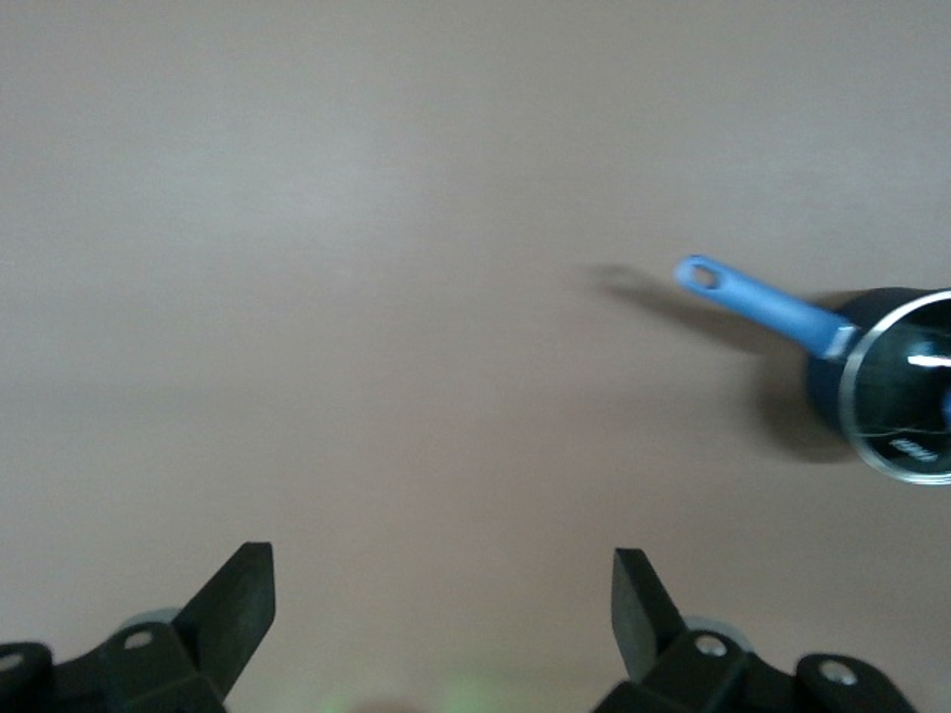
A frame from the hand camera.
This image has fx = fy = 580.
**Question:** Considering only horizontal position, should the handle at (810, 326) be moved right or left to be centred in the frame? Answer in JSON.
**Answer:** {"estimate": "left"}

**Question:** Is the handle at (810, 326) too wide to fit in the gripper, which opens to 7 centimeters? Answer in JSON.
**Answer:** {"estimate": false}

